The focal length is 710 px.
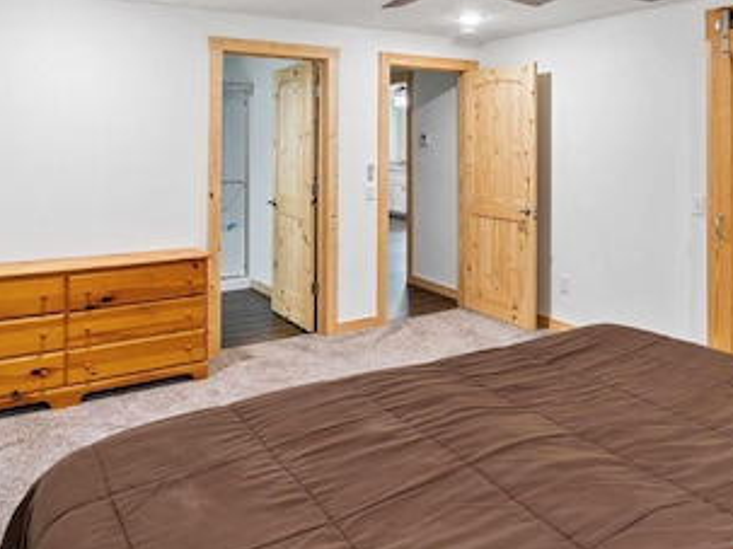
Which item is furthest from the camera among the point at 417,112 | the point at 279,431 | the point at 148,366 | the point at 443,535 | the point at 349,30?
the point at 417,112

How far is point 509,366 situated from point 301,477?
0.93m

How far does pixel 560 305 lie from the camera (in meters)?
5.45

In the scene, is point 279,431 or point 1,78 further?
point 1,78

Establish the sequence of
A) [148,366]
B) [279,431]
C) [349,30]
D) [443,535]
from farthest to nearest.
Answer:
[349,30], [148,366], [279,431], [443,535]

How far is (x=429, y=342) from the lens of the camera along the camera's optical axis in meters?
5.29

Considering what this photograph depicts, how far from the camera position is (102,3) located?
15.5 feet

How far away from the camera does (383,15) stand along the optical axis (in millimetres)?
5010

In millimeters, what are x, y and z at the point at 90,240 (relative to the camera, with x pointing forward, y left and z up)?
(4822, 1662, 210)

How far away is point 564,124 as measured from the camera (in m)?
5.28

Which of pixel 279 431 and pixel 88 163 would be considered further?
pixel 88 163

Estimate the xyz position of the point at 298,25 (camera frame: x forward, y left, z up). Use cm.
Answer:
(529, 45, 179)

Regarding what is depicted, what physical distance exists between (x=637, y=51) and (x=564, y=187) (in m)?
1.18

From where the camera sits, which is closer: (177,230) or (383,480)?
(383,480)

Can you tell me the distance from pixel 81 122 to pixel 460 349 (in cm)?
283

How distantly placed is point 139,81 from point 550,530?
14.2ft

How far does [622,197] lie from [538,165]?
3.00 ft

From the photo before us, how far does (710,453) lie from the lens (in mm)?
1529

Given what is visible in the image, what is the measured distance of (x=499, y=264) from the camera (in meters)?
5.78

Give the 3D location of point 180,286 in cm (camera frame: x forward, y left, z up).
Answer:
(457, 108, -7)

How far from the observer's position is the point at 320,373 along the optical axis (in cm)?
467

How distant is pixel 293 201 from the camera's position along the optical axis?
19.9ft

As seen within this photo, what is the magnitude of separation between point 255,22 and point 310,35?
0.41 meters
